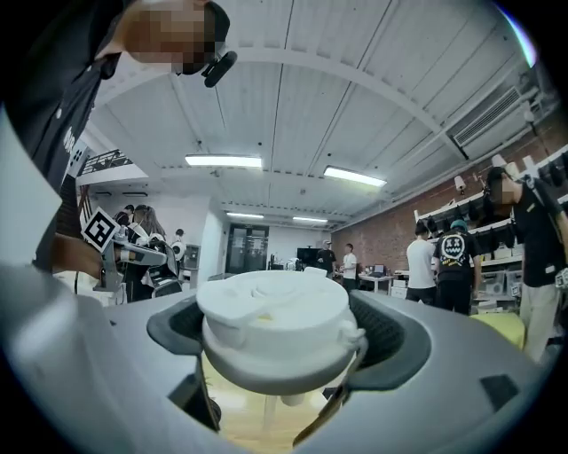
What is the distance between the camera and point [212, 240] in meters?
4.2 m or so.
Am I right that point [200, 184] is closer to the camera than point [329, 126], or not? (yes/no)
No.
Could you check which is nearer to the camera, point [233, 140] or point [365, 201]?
Point [233, 140] is closer to the camera.
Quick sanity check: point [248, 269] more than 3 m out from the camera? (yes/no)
Yes.
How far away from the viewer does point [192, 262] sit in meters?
Roughly 3.3 m from the viewpoint.
